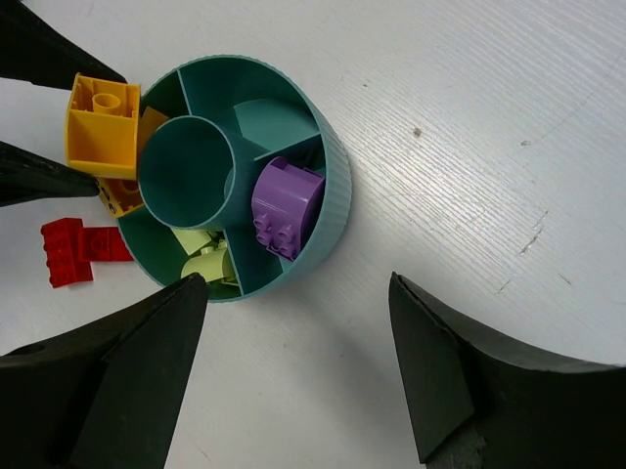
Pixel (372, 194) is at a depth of 29 centimetres.
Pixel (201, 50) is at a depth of 34 centimetres.
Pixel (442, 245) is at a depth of 28 centimetres.
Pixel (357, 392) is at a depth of 30 centimetres.
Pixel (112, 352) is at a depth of 8 centimetres.
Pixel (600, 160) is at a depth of 25 centimetres.
